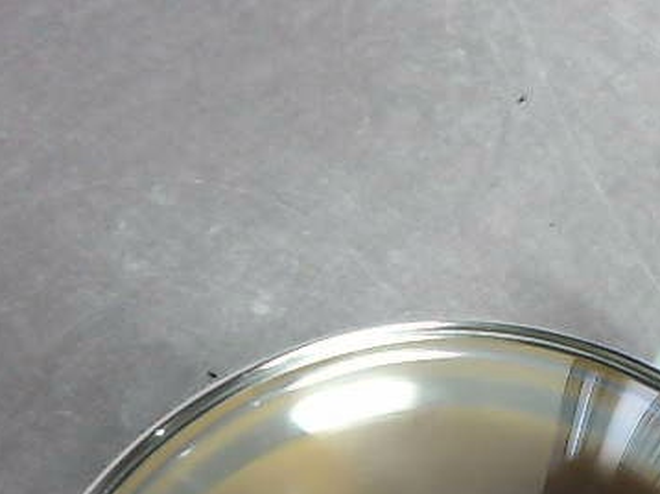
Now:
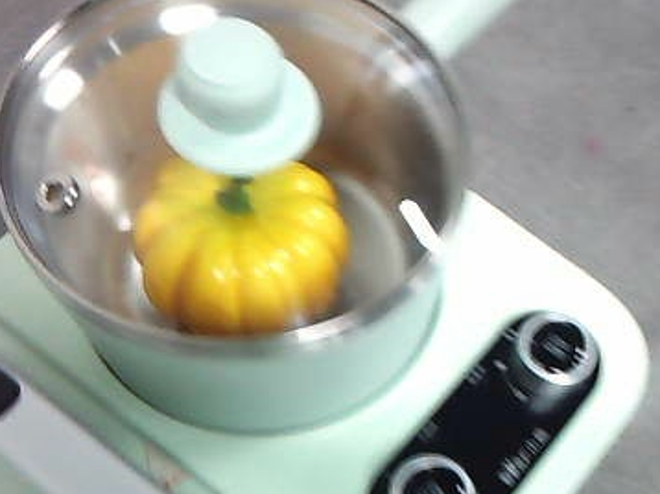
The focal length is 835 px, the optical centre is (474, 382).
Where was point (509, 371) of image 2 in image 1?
out of view
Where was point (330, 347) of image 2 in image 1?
out of view
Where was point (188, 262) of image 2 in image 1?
out of view
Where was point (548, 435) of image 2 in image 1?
out of view
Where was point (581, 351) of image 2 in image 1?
out of view
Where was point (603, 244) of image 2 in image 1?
out of view
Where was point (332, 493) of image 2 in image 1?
out of view
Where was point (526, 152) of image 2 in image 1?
out of view
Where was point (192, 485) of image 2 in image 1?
out of view
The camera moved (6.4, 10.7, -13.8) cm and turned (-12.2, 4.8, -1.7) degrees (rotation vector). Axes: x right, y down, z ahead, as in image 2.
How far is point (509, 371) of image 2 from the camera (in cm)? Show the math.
In image 1: out of view, so can't triangulate
Depth ≈ 36.0 cm
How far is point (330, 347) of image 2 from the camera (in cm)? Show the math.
In image 1: out of view, so can't triangulate
Depth ≈ 27.6 cm
